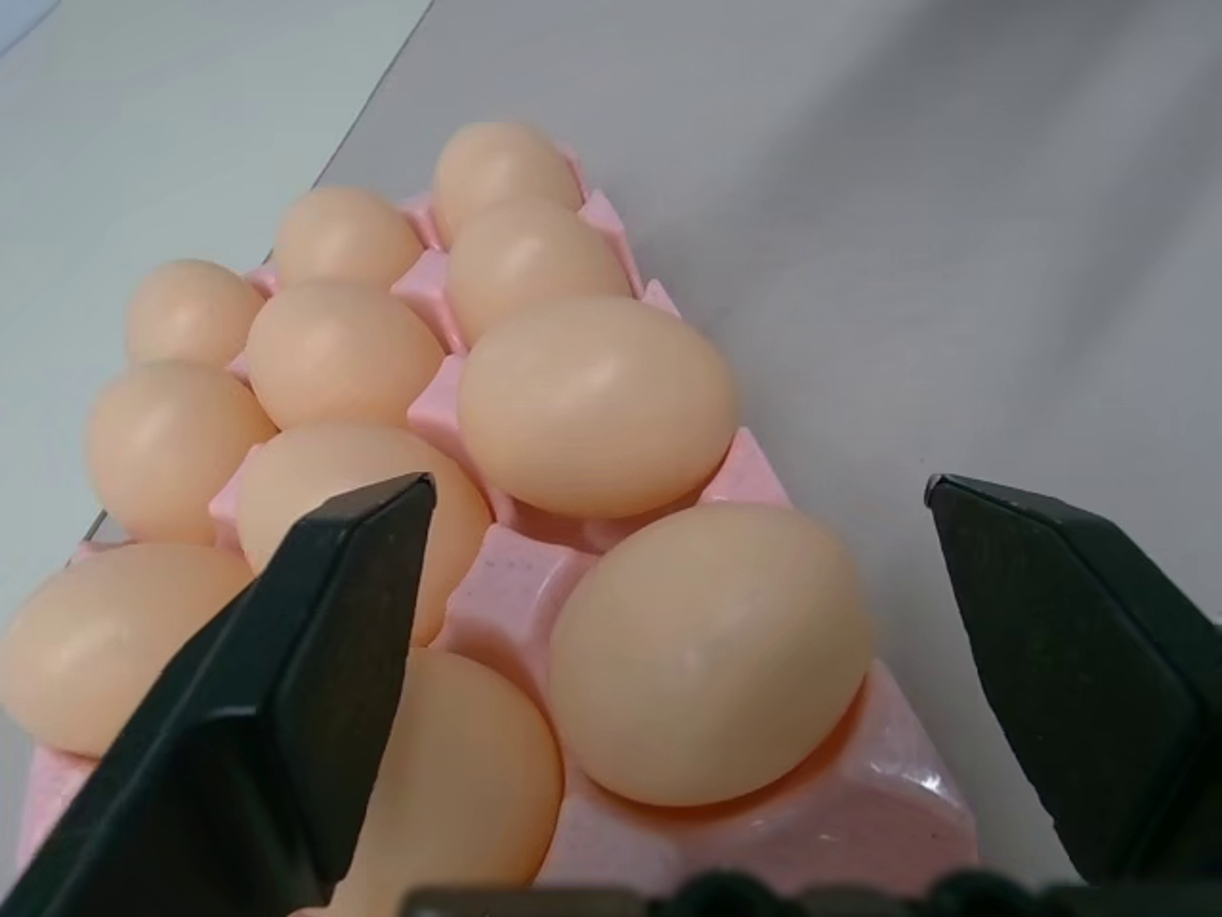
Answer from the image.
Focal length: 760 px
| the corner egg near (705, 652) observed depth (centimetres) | 8.8 |
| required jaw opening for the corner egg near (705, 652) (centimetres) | 4.4 |
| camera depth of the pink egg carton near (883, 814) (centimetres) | 9.2 |
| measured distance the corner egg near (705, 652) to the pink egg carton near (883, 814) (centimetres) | 3.1 |
